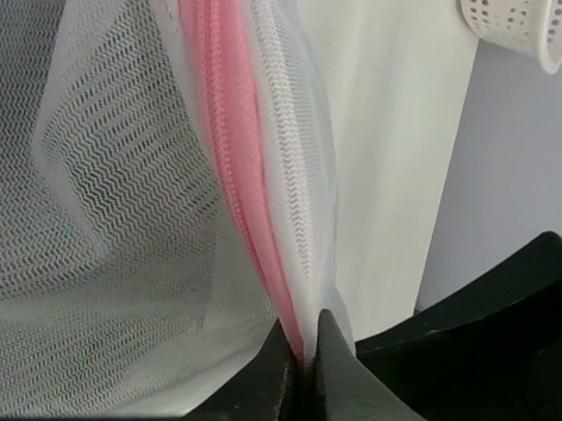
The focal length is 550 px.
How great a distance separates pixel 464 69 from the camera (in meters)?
0.601

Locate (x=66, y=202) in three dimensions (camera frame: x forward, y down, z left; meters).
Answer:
(0.170, -0.002, 0.065)

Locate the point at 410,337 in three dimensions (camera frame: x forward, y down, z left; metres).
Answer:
(0.198, 0.047, -0.048)

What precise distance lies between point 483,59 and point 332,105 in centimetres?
39.9

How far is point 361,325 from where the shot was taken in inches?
21.00

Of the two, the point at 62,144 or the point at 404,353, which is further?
the point at 404,353

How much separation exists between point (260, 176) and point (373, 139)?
0.324m

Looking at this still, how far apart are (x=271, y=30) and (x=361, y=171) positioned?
308mm

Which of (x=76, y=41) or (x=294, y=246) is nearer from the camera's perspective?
(x=294, y=246)

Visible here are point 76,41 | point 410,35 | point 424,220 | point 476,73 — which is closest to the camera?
point 76,41

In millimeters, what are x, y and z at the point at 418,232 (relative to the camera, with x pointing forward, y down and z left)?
(620, 26, -158)

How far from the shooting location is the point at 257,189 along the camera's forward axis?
0.127m

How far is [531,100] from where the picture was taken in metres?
0.654

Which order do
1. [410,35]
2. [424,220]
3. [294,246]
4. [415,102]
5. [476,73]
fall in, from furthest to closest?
[476,73], [424,220], [415,102], [410,35], [294,246]

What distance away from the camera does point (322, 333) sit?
0.398 feet

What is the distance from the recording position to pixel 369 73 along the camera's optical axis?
0.398 m

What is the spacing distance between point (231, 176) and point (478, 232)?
2.087 feet

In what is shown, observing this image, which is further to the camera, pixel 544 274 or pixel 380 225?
pixel 380 225

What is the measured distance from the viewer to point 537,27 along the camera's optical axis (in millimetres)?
467

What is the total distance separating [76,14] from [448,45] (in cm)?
44.2

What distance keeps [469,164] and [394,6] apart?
34.6 centimetres

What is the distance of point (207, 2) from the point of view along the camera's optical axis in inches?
5.18

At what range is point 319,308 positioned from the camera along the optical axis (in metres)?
0.129
